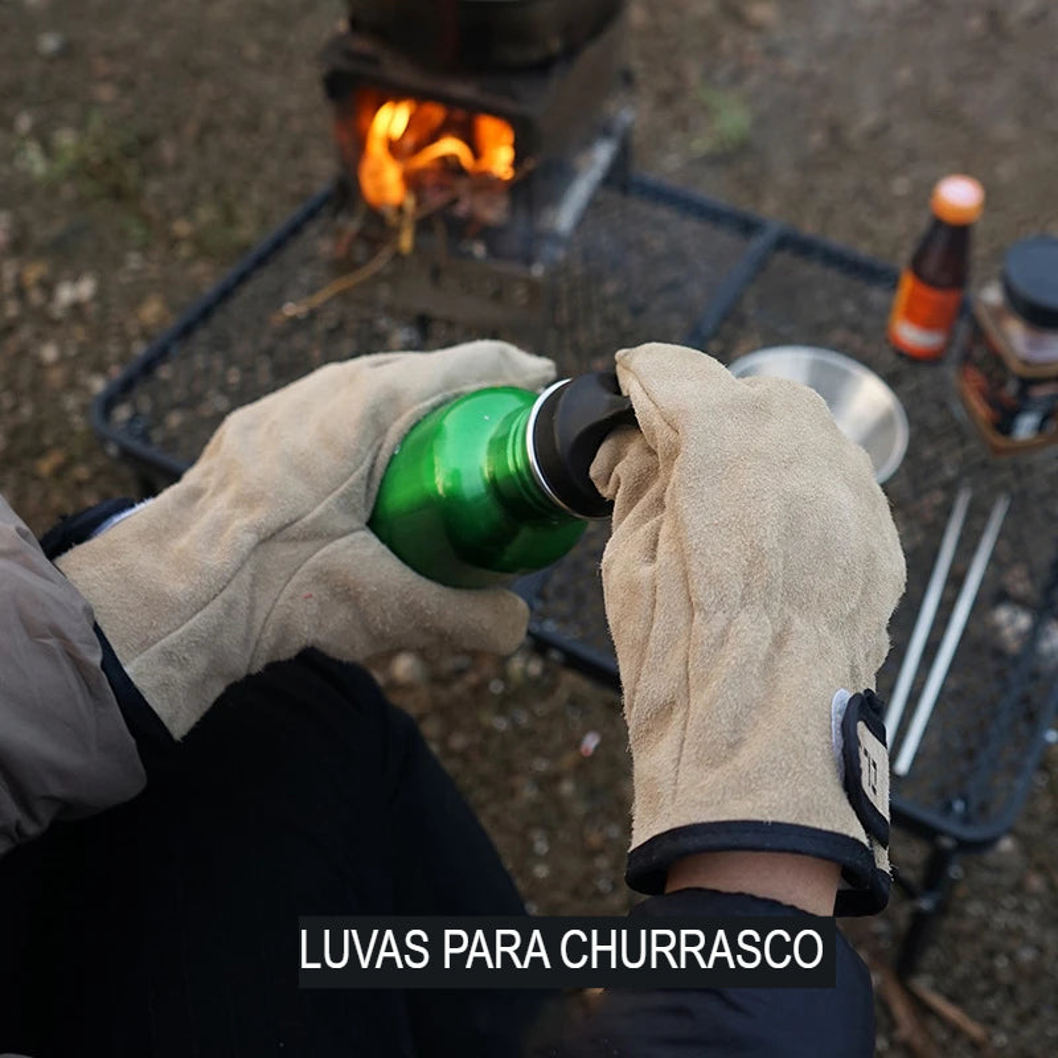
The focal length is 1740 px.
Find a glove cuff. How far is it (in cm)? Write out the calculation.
Pixel: (767, 841)
Edges: (632, 849), (886, 870)
Span in the image = sqrt((886 - 632)^2 + (870 - 849)^2) = 255 px
True span: about 10.6 cm
Distance from the camera = focal length * true span / span in the image = 1740 * 10.6 / 255 = 72.3 cm
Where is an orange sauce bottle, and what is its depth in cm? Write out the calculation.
Pixel: (936, 271)
Edges: (911, 356), (966, 176)
Span in the image = sqrt((966 - 911)^2 + (356 - 176)^2) = 188 px
True span: about 13.0 cm
Distance from the camera = focal length * true span / span in the image = 1740 * 13.0 / 188 = 120.3 cm
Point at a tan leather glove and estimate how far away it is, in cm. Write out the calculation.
Pixel: (747, 622)
Edges: (712, 360), (839, 911)
Span in the image = sqrt((839 - 712)^2 + (911 - 360)^2) = 565 px
True span: about 24.4 cm
Distance from the camera = focal length * true span / span in the image = 1740 * 24.4 / 565 = 75.1 cm
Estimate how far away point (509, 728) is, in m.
1.288
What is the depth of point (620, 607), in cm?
77.6
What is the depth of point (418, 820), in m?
0.981
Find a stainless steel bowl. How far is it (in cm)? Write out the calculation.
Pixel: (841, 397)
Edges: (758, 349), (906, 443)
Span in the image = sqrt((906 - 758)^2 + (443 - 349)^2) = 175 px
True span: about 12.2 cm
Distance from the camera = focal length * true span / span in the image = 1740 * 12.2 / 175 = 121.3 cm
